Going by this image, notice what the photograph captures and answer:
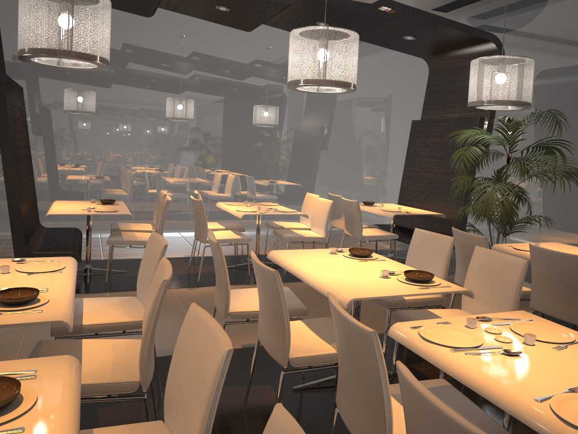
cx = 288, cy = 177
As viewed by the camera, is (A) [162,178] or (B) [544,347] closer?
(B) [544,347]

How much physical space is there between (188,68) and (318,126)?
242cm

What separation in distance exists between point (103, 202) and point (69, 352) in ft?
11.5

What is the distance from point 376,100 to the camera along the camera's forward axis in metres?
9.11

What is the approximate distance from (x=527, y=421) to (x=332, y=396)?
166 cm

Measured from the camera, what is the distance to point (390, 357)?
3.53m

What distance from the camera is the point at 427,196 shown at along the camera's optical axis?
272 inches

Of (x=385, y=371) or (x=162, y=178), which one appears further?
(x=162, y=178)

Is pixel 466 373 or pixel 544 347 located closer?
pixel 466 373

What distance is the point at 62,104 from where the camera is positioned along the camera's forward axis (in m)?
7.17

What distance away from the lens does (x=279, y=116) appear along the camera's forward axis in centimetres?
842

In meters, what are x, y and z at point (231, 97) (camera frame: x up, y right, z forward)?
(1.30, -0.93, 8.09)

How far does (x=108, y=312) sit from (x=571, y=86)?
20.9ft

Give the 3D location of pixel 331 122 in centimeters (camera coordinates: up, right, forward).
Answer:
(97, 75, 879)

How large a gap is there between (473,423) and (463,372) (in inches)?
10.8

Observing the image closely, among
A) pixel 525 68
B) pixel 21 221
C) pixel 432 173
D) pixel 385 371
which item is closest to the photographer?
pixel 385 371

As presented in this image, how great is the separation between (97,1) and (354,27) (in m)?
3.35

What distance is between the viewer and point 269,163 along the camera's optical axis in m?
8.41

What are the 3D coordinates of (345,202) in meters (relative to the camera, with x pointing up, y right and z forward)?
(-0.31, 0.70, 6.15)

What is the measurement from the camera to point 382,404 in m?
1.60

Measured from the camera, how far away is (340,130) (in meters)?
8.87

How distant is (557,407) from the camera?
4.66 feet

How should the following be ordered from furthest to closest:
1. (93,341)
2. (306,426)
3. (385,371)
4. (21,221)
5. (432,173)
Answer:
(432,173) > (21,221) > (306,426) > (93,341) > (385,371)
